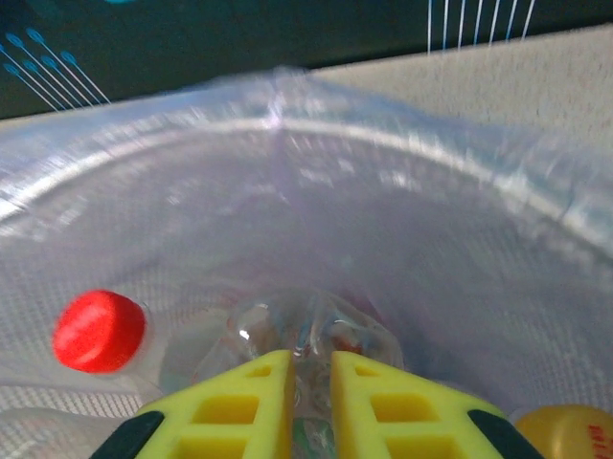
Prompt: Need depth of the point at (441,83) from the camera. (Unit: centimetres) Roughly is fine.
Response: 45

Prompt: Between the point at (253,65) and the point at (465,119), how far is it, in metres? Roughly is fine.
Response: 0.29

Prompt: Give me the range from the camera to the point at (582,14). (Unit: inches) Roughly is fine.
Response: 17

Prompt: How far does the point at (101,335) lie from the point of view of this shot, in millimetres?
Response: 133

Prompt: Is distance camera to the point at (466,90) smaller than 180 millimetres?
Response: No.

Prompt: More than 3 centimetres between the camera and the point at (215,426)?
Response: Yes.

